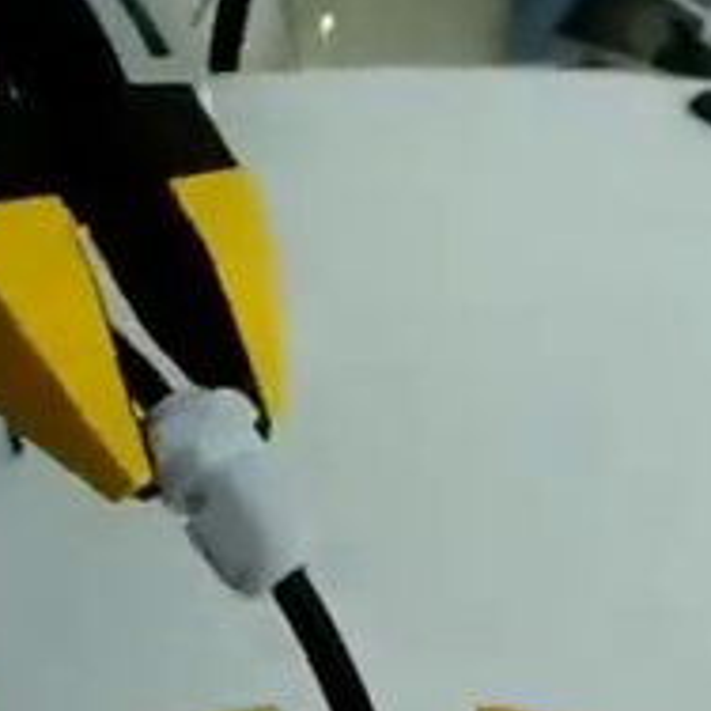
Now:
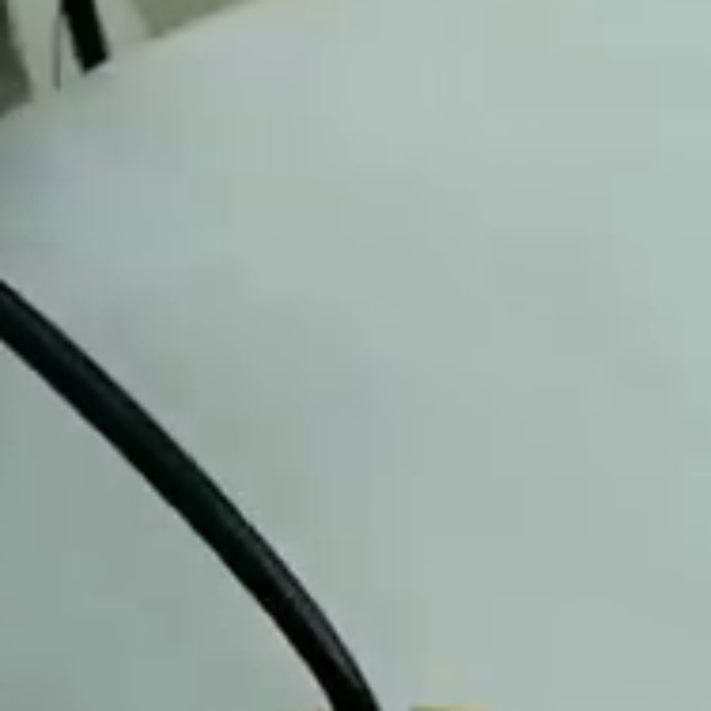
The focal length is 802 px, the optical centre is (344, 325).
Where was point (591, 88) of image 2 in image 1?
[672, 305]
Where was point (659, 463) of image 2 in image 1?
[597, 705]
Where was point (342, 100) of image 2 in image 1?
[448, 216]
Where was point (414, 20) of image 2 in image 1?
[539, 157]
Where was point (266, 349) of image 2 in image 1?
[301, 456]
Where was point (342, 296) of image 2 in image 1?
[385, 431]
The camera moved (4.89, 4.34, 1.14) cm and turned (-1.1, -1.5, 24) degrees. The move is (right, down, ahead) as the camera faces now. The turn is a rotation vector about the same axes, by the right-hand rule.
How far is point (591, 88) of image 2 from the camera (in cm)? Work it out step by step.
Match in image 1: (672, 305)
Lens distortion: too large to triangulate
Estimated depth ≈ 53.1 cm
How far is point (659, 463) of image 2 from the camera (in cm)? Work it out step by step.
Match in image 1: (597, 705)
Lens distortion: too large to triangulate
Estimated depth ≈ 28.9 cm
